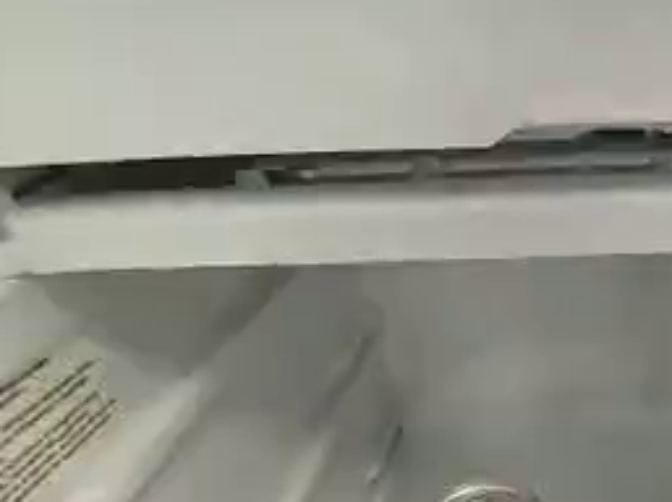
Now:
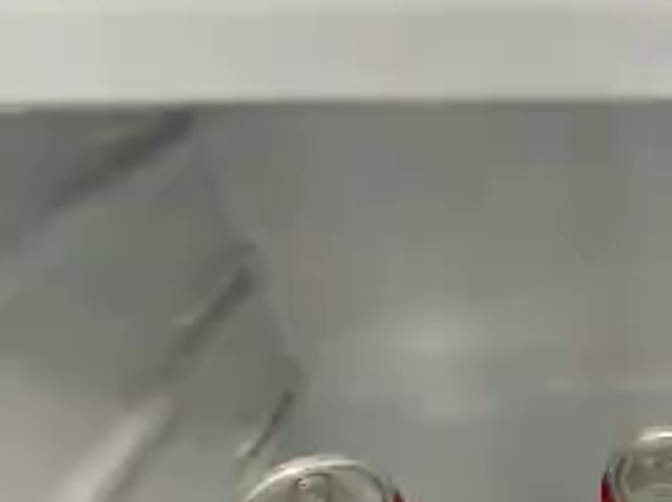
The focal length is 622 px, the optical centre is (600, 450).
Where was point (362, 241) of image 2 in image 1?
[466, 293]
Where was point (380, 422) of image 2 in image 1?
[475, 447]
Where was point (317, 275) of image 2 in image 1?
[427, 322]
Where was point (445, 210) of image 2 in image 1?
[539, 265]
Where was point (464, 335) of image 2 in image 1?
[549, 371]
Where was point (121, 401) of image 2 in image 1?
[306, 435]
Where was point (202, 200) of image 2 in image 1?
[347, 265]
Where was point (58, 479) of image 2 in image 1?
[273, 499]
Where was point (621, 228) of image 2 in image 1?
out of view
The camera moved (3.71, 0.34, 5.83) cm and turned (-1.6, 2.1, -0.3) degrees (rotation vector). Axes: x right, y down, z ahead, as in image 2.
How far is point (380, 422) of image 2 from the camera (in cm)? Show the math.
Match in image 1: (475, 447)
Lens distortion: small
Without the rotation = (475, 447) rotated by (1.6, -2.1, 0.3) degrees = (451, 429)
Disparity in x = 451 − 380 = 71 px
Pixels from centre = 451 − 600 = -149 px
Depth = (focal length × move right − pixels from centre × move ahead) ÷ disparity = (622 × 3.71 − (-149) × 5.83) ÷ 71 = (2307.62 − (-868.67)) ÷ 71 = 3176.29 ÷ 71 = 44.7 cm
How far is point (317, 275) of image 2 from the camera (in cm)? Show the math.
Match in image 1: (427, 322)
Lens distortion: small
Without the rotation = (427, 322) rotated by (1.6, -2.1, 0.3) degrees = (402, 301)
Disparity in x = 402 − 317 = 85 px
Pixels from centre = 402 − 600 = -198 px
Depth = (focal length × move right − pixels from centre × move ahead) ÷ disparity = (622 × 3.71 − (-198) × 5.83) ÷ 85 = (2307.62 − (-1154.34)) ÷ 85 = 3461.96 ÷ 85 = 40.7 cm
